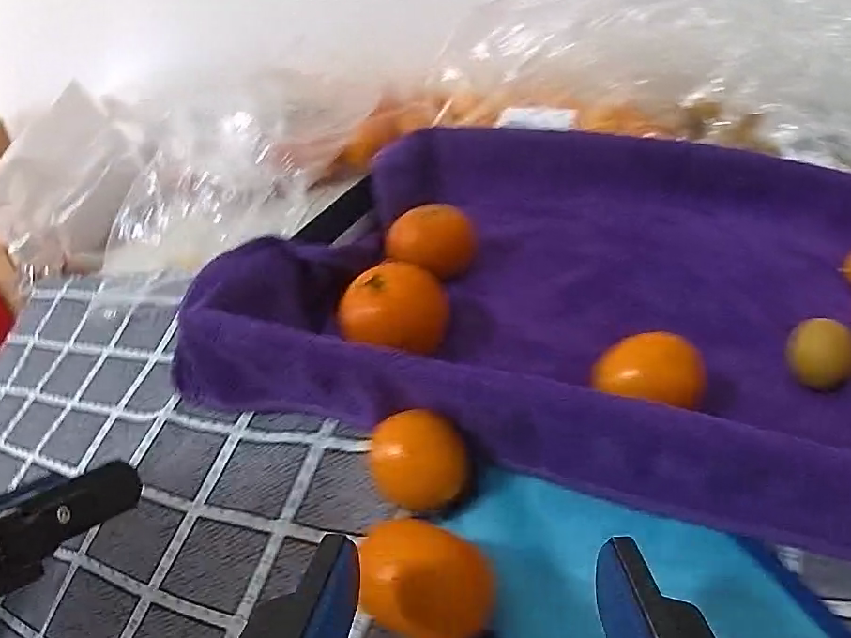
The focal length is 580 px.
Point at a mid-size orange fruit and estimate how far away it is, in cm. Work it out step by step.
Pixel: (650, 369)
Opposite edges: (599, 357), (705, 375)
Size in pixels = sqrt((705 - 599)^2 + (375 - 357)^2) = 108 px
True size: about 3.5 cm
Depth = focal length * true size / size in pixels = 580 * 3.5 / 108 = 18.8 cm
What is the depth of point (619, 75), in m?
0.341
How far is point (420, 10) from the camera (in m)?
0.398
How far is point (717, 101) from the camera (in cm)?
31.5
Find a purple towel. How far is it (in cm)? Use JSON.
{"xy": [655, 251], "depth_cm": 26.4}
